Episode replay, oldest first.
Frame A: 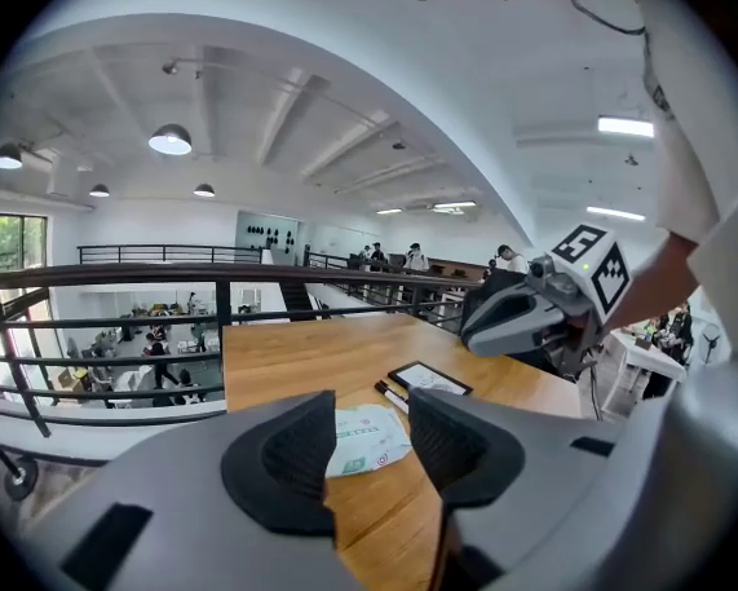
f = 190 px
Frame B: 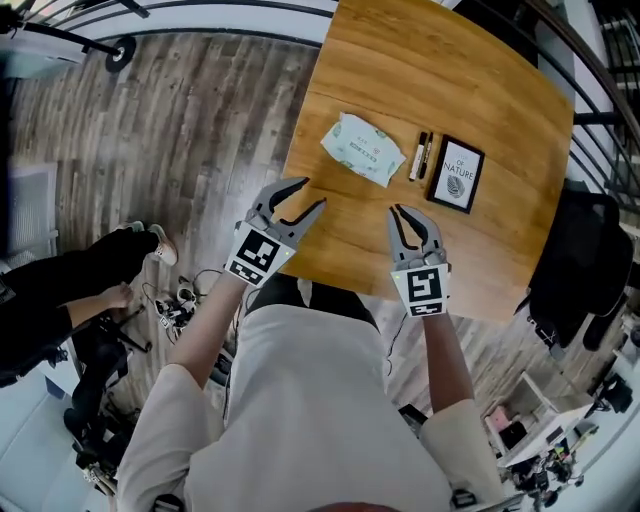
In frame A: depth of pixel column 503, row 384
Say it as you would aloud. Two feet.
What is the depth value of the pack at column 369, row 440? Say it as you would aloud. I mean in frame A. One foot.
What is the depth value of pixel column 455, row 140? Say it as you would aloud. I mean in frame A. Four feet.
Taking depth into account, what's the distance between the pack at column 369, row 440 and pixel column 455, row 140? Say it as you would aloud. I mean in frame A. Seven feet.
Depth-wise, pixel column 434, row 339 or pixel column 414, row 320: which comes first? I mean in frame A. Pixel column 434, row 339.
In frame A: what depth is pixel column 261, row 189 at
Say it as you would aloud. Seventeen feet.
